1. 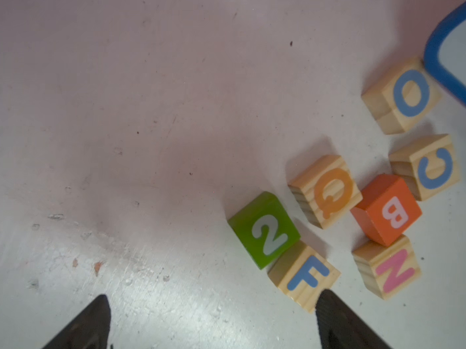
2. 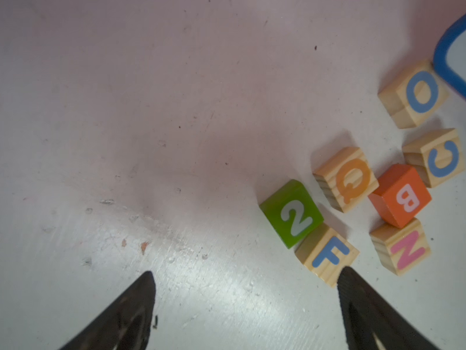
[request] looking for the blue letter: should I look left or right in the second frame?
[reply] right
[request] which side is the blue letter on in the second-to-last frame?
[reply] right
